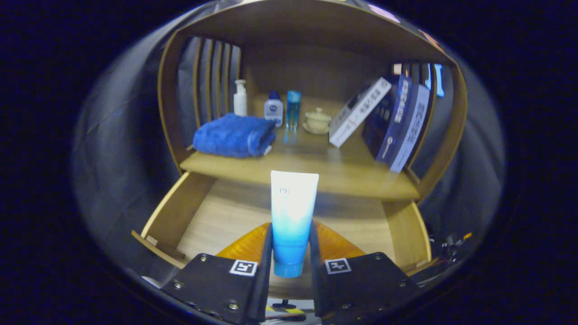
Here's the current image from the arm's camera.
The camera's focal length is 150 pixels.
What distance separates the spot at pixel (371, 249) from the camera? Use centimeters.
24.5 centimeters.
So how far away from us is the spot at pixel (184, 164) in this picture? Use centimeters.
25.8 centimeters.
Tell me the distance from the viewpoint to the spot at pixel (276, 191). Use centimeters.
11.7 centimeters.
